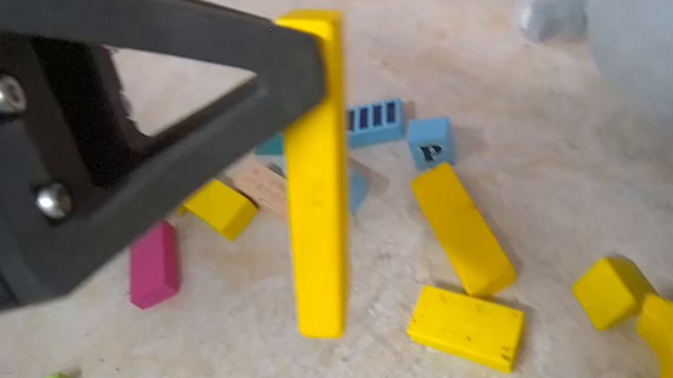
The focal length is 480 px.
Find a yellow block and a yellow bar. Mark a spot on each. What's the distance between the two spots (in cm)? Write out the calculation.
Yellow block: pixel (479, 258), depth ≈ 28.4 cm
Yellow bar: pixel (314, 137), depth ≈ 12.8 cm
Offset across the image ≈ 8.0 cm
Depth offset = 28.4 − 12.8 = 15.6 cm
Straight-line distance = √(offset across the image² + depth offset²) = √(8.0² + 15.6²) = 17.5 cm
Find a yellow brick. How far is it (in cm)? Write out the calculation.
Pixel: (465, 326)
Edge pixels: (415, 309), (518, 344)
Span in the image = √((518 − 415)² + (344 − 309)²) = 109 px
True span ≈ 6.0 cm
Depth = focal length × true span ÷ span in the image = 480 × 6.0 ÷ 109 = 26.4 cm
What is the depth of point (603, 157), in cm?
31.4
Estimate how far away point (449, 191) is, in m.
0.31
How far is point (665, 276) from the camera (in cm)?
26.6
